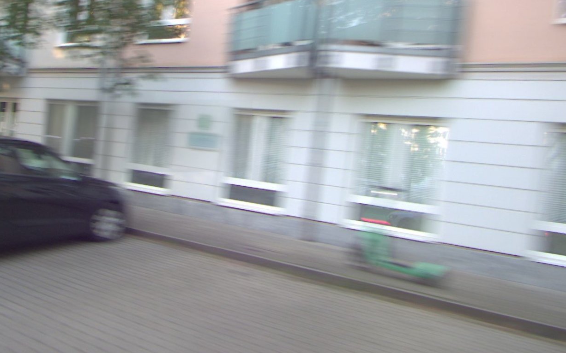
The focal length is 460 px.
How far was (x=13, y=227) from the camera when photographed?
197 inches

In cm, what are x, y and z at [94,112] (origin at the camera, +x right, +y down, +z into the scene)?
(-484, -159, 1121)

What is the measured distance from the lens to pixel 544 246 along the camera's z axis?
24.4ft

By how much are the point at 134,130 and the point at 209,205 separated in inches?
117

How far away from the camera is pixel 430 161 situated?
8.19m

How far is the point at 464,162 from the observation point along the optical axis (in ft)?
25.5

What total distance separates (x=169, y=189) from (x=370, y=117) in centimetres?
462

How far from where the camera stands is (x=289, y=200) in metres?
8.94

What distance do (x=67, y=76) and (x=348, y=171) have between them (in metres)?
8.07

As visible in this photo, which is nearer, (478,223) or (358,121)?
(478,223)

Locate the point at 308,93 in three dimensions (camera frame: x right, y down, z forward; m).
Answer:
(0.46, -1.52, 8.86)

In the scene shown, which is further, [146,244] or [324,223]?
[324,223]

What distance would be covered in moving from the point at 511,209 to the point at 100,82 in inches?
361

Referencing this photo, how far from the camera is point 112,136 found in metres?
10.9

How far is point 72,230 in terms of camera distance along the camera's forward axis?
19.6 ft

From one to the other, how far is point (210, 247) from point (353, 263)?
2105mm

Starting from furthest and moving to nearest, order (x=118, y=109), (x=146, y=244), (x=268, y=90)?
(x=118, y=109) > (x=268, y=90) > (x=146, y=244)

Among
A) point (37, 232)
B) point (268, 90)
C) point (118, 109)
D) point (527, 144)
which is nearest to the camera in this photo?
point (37, 232)

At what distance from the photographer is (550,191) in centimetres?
741

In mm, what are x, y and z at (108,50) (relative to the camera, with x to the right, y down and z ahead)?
(-3106, -2173, 7816)

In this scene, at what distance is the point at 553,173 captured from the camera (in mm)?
7393

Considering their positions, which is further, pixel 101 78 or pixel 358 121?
pixel 101 78

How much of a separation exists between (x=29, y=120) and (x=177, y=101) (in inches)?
209
